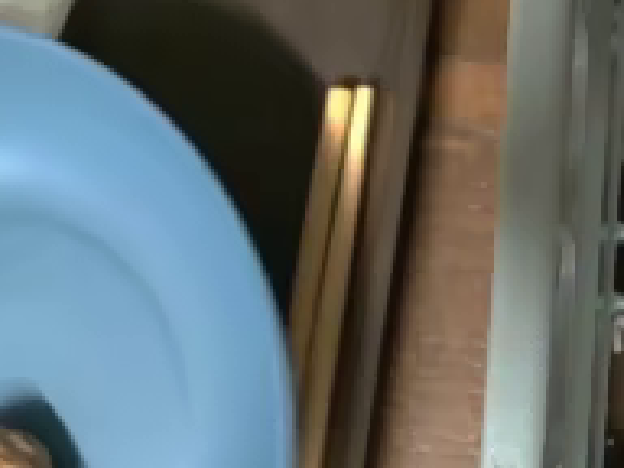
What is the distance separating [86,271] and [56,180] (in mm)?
26

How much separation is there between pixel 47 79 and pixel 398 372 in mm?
113

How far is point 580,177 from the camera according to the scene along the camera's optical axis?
18.5 centimetres

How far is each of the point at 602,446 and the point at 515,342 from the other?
0.088 m

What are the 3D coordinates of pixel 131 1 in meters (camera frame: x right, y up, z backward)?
(-0.051, 0.066, -0.299)

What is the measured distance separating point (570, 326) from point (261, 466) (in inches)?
3.34

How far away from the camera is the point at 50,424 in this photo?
0.287 m

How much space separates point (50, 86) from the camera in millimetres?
259

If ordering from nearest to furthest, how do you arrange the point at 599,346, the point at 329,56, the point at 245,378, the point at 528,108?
the point at 528,108, the point at 599,346, the point at 245,378, the point at 329,56

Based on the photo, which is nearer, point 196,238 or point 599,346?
point 599,346

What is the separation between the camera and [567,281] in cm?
17.2

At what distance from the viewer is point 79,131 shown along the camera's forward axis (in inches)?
10.55

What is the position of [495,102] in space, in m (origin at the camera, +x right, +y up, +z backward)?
(0.045, 0.033, -0.268)

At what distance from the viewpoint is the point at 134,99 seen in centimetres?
23.9

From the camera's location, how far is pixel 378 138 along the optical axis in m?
0.272

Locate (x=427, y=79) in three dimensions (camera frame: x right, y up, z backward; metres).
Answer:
(0.029, 0.039, -0.274)

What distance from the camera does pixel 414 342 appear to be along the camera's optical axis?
10.42 inches

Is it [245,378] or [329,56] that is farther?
[329,56]

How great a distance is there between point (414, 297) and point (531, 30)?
10.9cm

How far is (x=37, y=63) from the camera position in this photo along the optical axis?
255mm

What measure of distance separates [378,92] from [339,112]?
11 millimetres

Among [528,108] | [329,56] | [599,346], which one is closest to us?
[528,108]

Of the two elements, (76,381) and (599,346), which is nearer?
(599,346)
